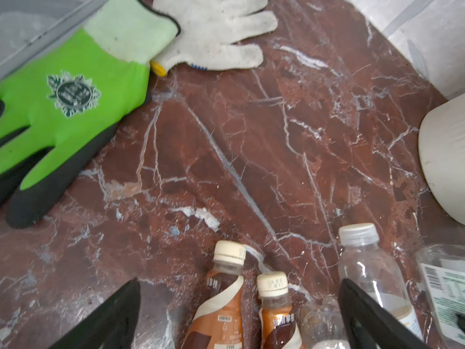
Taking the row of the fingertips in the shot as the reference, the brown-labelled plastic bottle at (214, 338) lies below it.
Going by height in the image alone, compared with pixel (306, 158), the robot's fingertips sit lower.
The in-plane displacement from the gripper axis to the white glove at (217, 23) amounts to 25 mm left and 141 mm up.
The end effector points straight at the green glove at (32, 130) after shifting 177 mm left and 44 mm up.
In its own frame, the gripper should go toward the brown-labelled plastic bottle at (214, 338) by 18 mm left and 94 mm down.
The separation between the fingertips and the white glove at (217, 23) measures 304 mm.
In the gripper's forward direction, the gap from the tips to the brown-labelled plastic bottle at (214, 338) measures 30 mm.
